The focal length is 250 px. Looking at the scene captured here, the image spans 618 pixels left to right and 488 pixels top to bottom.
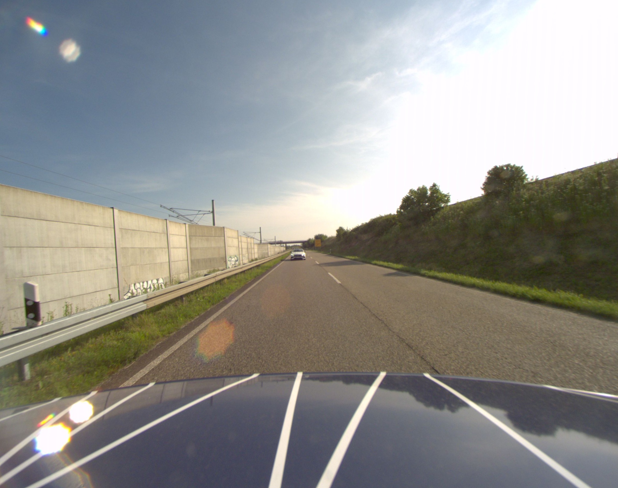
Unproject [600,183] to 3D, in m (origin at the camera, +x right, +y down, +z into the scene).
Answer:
(13.06, -2.69, 11.65)

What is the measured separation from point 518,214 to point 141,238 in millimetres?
21666

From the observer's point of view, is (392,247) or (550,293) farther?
(392,247)

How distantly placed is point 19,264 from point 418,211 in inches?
1136

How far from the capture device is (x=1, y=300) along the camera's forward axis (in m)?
7.19

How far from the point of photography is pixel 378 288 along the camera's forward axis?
9.42 meters

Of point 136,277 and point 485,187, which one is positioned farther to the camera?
point 485,187

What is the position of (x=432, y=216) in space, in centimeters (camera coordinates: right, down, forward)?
(1295, -284, 2653)

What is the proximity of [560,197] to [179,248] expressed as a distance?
23.6m

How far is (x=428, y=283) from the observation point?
390 inches

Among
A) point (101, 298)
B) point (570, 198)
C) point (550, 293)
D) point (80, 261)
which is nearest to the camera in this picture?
point (550, 293)

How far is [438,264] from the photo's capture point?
52.1 feet

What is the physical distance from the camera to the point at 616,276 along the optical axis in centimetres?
740

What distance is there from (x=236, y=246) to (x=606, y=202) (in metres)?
27.4

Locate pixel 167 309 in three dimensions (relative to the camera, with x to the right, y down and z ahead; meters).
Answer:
(-3.77, 1.74, 6.35)

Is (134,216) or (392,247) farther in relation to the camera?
(392,247)

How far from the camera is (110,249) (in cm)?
1176

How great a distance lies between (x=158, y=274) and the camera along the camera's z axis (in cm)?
1565

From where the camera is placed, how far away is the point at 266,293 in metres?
9.11

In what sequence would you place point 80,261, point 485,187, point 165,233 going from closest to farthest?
1. point 80,261
2. point 165,233
3. point 485,187

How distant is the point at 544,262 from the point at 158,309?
517 inches

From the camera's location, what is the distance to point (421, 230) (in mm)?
24738

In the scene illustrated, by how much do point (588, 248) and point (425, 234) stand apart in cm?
1426
